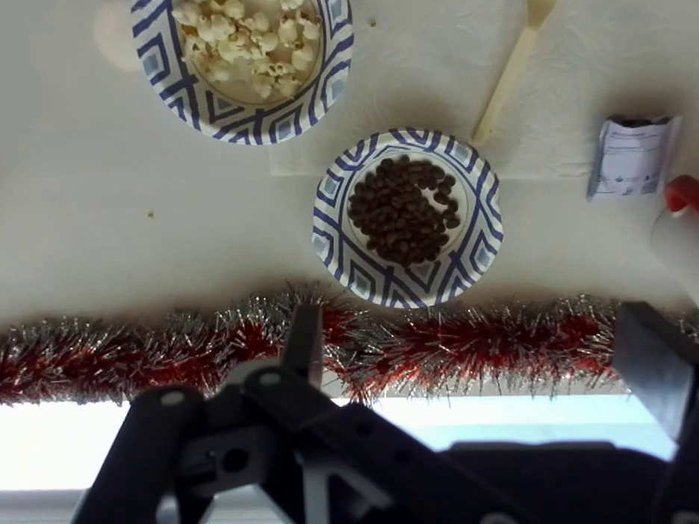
Operator: What's the packet located at (630, 162)'s width in cm?
Robot: 6.1
Operator: how far away is the packet located at (630, 162) from the bench located at (73, 173)
Report lengths in cm.
Robot: 44.6
Operator: Give me the range from the camera to the popcorn bowl located at (244, 125). Report lengths in cm.
Robot: 40.2
